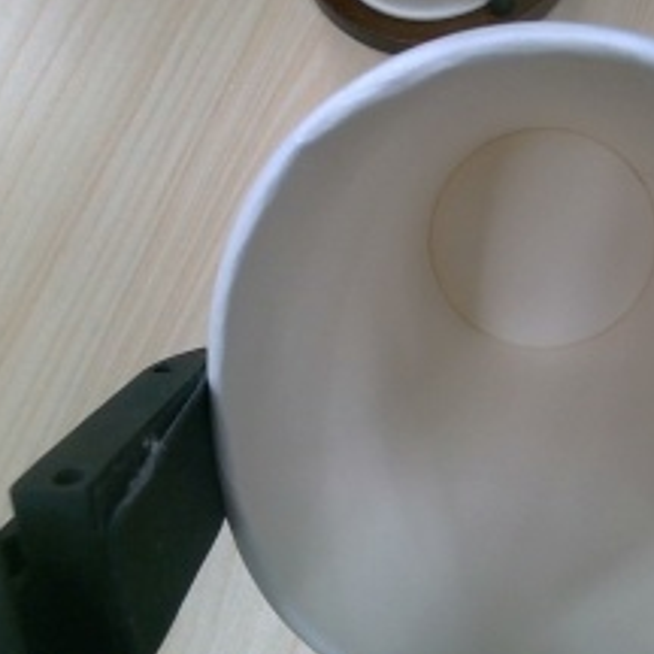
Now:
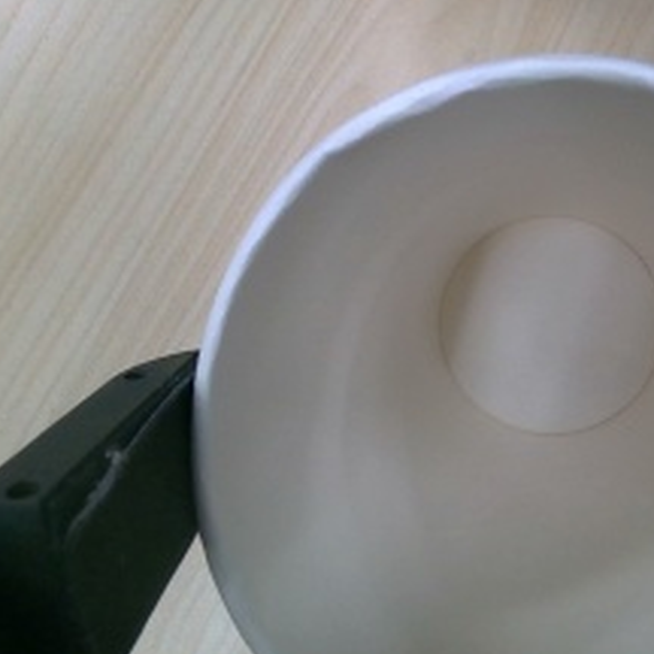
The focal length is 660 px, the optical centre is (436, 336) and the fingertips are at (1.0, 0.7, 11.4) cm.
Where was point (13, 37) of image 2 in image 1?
out of view
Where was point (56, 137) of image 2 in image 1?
[37, 204]
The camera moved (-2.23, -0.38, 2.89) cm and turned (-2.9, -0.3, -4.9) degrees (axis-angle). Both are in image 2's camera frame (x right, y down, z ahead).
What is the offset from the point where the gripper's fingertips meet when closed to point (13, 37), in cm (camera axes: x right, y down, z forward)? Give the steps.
Match in image 1: out of view, so can't triangulate
Depth ≈ 20.4 cm
Right of the camera ≈ -13.3 cm
Down from the camera ≈ -9.4 cm
From the fingertips = (right, down, depth) - fingertips = (-13.3, -9.4, 20.4) - (1.0, 0.7, 11.4) = (-14.3, -10.1, 9.0) cm
Between the fingers? no
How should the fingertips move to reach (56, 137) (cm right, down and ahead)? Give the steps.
Match in image 1: (37, 204)
Lens distortion: small
Corrected for the turn = (37, 204) rotated by (2.9, 0.3, 4.9) degrees = (51, 135)
Shift in x = 51 - 56 = -5 px, too small to triangulate
Depth ≈ 20.1 cm
Right of the camera = (x - centre x) * depth / focal length = (56 - 436) * 20.1 / 660 = -11.6 cm
Down from the camera = (y - centre y) * depth / focal length = (137 - 336) * 20.1 / 660 = -6.1 cm
From the fingertips = (right, down, depth) - fingertips = (-11.6, -6.1, 20.1) - (1.0, 0.7, 11.4) = (-12.6, -6.8, 8.7) cm
Between the fingers? no
